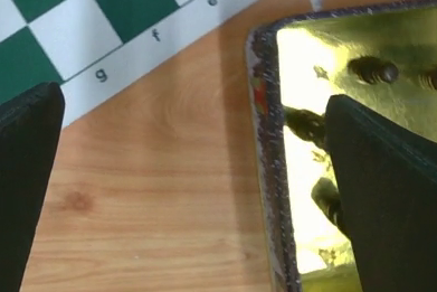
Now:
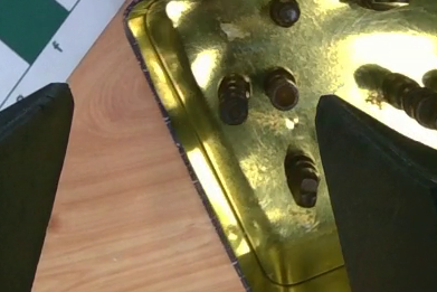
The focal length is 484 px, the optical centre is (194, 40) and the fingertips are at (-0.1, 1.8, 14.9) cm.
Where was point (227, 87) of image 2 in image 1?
[306, 121]
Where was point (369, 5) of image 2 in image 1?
out of view
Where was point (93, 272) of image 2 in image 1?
[109, 265]
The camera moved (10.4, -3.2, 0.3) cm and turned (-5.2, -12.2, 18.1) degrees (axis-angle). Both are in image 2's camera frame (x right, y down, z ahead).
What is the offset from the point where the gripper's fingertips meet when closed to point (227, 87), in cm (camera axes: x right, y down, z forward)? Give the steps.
Same point in image 1: (306, 121)
Lens distortion: small
Without the rotation = (306, 121) rotated by (5.2, 12.2, -18.1) degrees = (434, 23)
Shift in x = 434 − 227 = 207 px
Pixels from centre = 434 − 194 = 240 px
Depth = (focal length × move right − pixels from centre × move ahead) / shift = (484 × 10.4 − 240 × 0.3) / 207 = (5033.6 − 72) / 207 = 4961.6 / 207 = 24.0 cm
Right of the camera = (x − centre x) × depth / focal length = (227 − 194) × 24.0 / 484 = 1.6 cm
Down from the camera = (y − centre y) × depth / focal length = (87 − 40) × 24.0 / 484 = 2.3 cm
Offset = (right, down, depth) − fingertips = (1.6, 2.3, 24.0) − (-0.1, 1.8, 14.9) = (1.7, 0.5, 9.1) cm
Between the fingers? no
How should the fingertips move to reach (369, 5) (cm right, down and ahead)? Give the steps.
Same point in image 1: out of view, so can't triangulate
Estimated depth ≈ 22.9 cm
Right of the camera = (x − centre x) × depth / focal length = (369 − 194) × 22.9 / 484 = 8.3 cm
Down from the camera = (y − centre y) × depth / focal length = (5 − 40) × 22.9 / 484 = -1.7 cm
Offset = (right, down, depth) − fingertips = (8.3, -1.7, 22.9) − (-0.1, 1.8, 14.9) = (8.4, -3.5, 8.0) cm
Between the fingers? no
